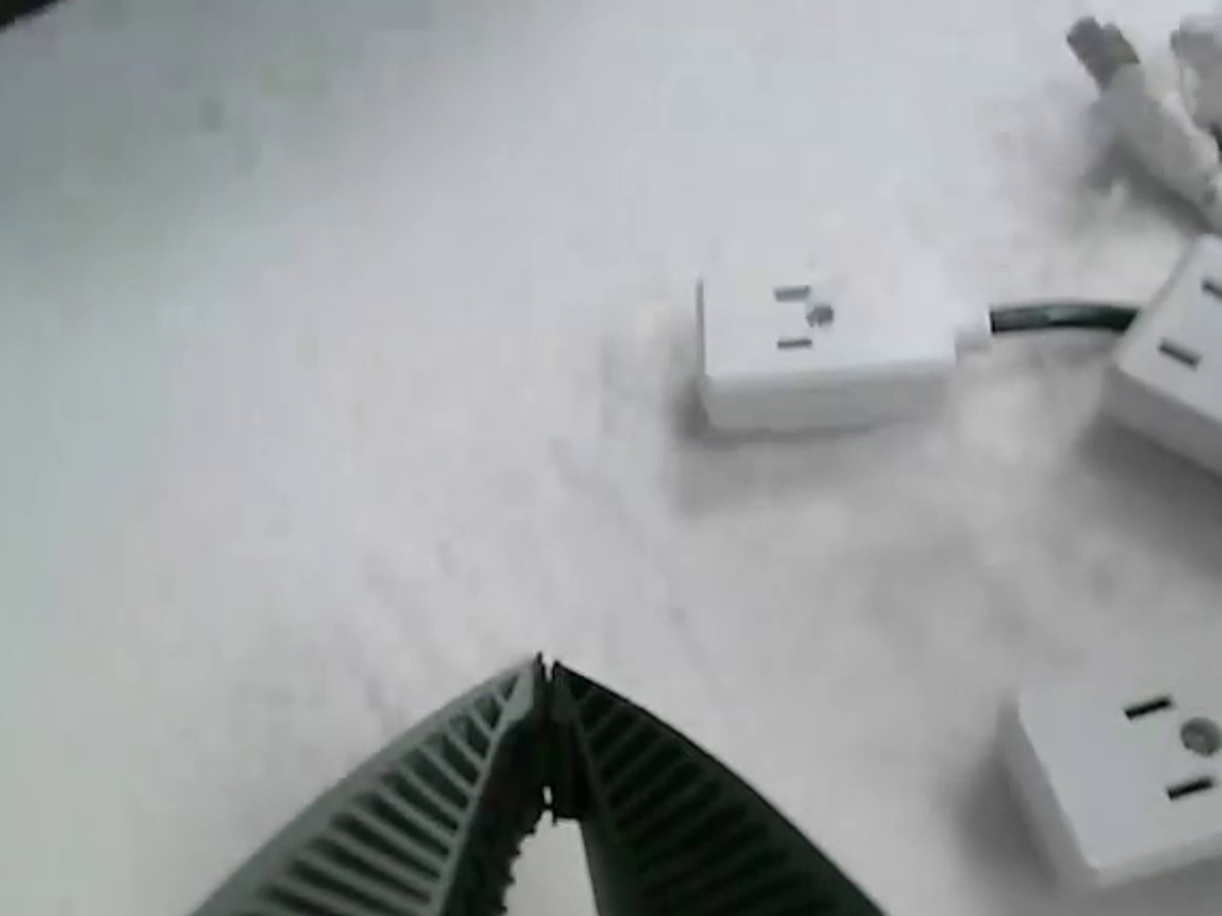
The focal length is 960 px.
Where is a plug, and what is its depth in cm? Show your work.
Pixel: (1142, 772)
Opposite edges: (1130, 674), (1164, 869)
Size in the image = sqrt((1164 - 1130)^2 + (869 - 674)^2) = 198 px
Actual size: about 2.9 cm
Distance = focal length * actual size / size in the image = 960 * 2.9 / 198 = 14.1 cm
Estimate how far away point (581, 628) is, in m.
0.208
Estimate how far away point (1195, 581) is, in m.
0.170
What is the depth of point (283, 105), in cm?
31.8
